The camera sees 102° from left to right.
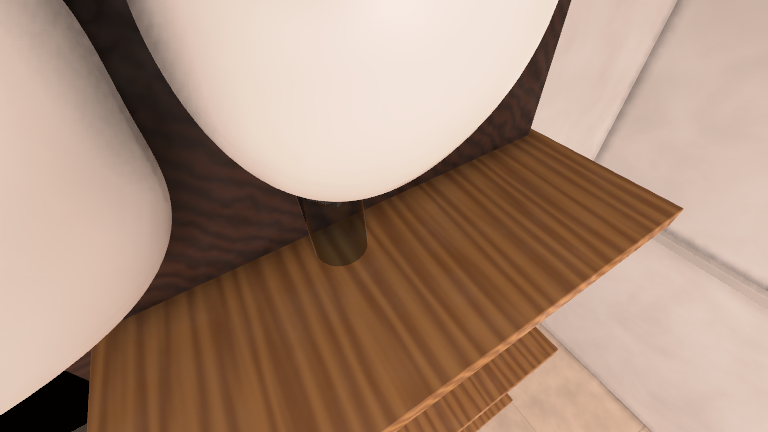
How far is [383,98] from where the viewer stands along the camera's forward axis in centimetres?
12.7

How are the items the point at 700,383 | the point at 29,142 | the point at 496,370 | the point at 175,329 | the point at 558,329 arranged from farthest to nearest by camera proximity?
the point at 558,329
the point at 700,383
the point at 496,370
the point at 175,329
the point at 29,142

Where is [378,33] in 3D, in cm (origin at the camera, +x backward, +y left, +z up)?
(-11.2, 0.2, 6.5)

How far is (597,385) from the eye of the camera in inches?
83.86

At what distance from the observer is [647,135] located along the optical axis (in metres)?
1.317

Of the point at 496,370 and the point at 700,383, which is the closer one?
the point at 496,370

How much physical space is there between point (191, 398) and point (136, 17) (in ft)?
0.987

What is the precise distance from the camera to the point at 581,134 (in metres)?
1.309

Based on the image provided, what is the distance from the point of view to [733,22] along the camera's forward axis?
991mm

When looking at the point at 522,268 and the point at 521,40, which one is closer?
the point at 521,40

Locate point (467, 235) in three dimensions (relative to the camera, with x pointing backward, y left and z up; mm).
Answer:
(-405, -107, -25)

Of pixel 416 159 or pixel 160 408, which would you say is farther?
pixel 160 408

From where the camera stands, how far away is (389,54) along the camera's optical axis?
4.58 inches

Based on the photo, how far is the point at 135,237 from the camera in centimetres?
18.1

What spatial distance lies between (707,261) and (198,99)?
5.996 feet

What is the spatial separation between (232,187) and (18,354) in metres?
0.202

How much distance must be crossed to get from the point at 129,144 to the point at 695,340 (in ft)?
7.148

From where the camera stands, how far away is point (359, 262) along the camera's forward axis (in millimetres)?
384

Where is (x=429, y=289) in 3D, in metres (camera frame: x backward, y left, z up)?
(-0.353, -0.051, -0.083)

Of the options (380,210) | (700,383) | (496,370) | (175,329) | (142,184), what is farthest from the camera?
(700,383)

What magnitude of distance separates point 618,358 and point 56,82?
8.421 feet

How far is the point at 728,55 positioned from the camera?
1.029 metres

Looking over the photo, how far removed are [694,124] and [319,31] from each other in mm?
1611
